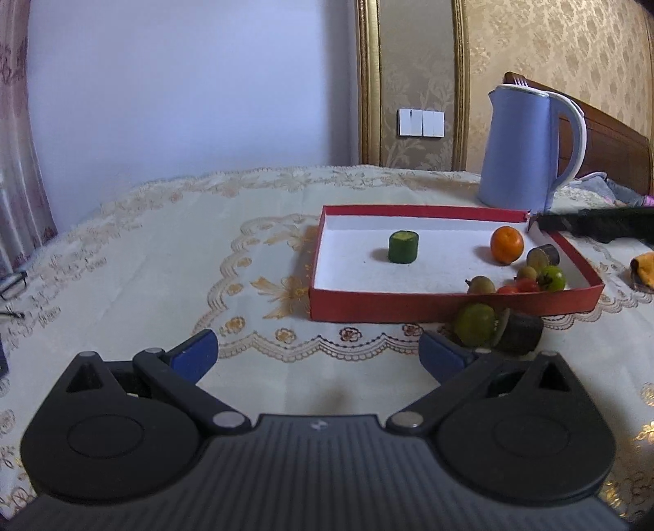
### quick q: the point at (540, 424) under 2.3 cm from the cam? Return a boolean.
False

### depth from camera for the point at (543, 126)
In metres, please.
Roughly 0.373 m from the viewpoint.

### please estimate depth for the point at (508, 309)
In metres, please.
0.205 m, roughly.

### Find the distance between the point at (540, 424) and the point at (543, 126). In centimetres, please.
Around 53.2 cm, point to point.

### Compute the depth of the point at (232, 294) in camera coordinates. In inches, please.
Somewhere near 11.5 in.

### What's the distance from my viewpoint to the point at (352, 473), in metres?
It's 0.045 m away.

